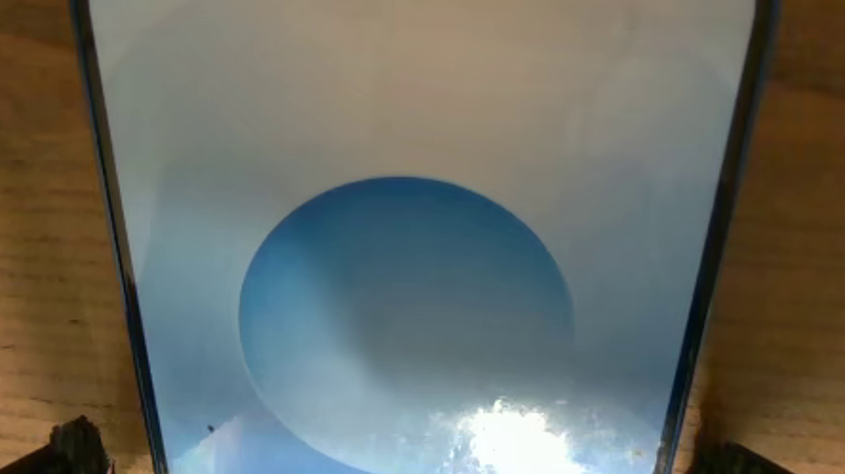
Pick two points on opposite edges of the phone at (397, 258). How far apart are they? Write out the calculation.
True span: about 7.5 cm
Opposite edges: (118, 258), (718, 258)
Span in the image = 718 - 118 = 600 px
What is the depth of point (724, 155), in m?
0.07
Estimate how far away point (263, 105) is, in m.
0.07
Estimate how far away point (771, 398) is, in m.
0.09
